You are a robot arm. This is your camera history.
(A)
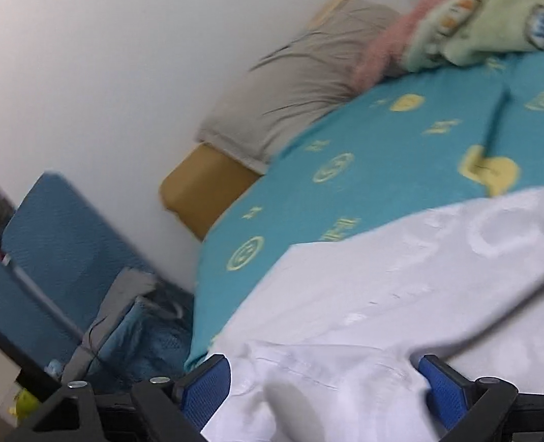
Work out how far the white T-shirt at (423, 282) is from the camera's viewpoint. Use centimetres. 20.7
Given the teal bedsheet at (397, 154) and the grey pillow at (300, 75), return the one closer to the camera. teal bedsheet
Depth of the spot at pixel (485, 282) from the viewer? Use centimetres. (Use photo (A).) 16.9
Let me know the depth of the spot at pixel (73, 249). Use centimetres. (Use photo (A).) 116.4
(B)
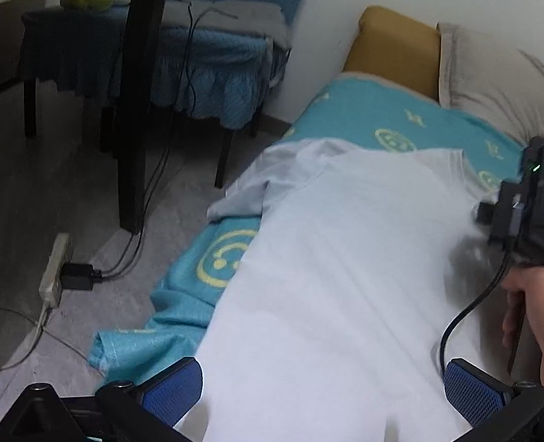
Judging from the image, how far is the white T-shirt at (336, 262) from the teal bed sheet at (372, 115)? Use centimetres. 43.9
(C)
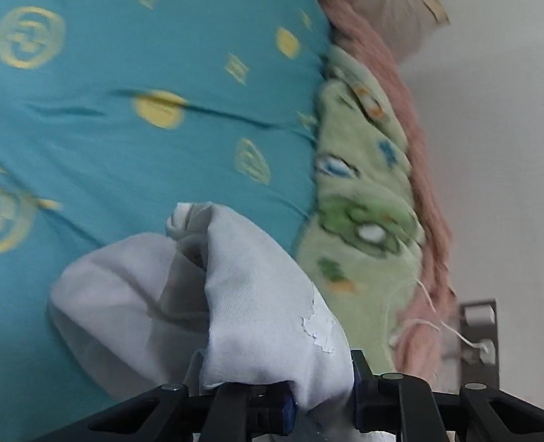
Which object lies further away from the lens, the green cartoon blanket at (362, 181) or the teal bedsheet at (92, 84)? green cartoon blanket
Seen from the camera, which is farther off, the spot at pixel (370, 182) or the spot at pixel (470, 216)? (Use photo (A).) spot at pixel (370, 182)
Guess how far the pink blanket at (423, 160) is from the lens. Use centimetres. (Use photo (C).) 84.5
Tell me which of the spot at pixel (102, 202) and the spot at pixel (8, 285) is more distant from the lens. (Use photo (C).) spot at pixel (102, 202)
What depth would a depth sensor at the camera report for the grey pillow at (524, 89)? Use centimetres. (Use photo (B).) 81.3
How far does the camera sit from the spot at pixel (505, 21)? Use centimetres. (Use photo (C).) 104.8
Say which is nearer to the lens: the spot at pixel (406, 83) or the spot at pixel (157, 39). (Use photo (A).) spot at pixel (406, 83)
